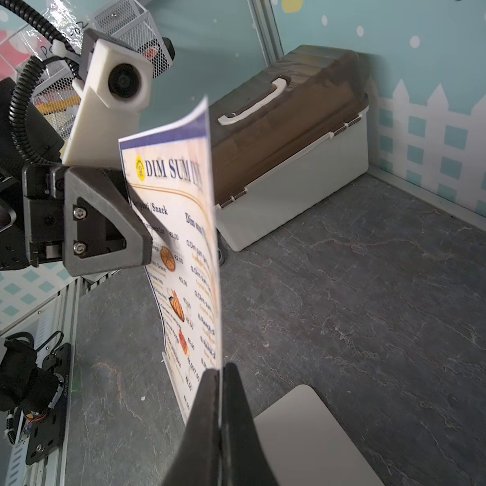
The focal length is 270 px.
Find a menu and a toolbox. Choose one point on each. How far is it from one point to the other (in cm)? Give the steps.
Menu: at (165, 156), depth: about 11.8 cm
Toolbox: at (290, 122), depth: about 44.0 cm
Difference in the image plane: about 19.7 cm
Depth difference = 44.0 - 11.8 = 32.2 cm
Distance = sqrt(difference in the image plane^2 + depth difference^2) = sqrt(19.7^2 + 32.2^2) = 37.7 cm
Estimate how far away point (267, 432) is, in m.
0.343
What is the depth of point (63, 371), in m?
0.566
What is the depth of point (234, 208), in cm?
48.2
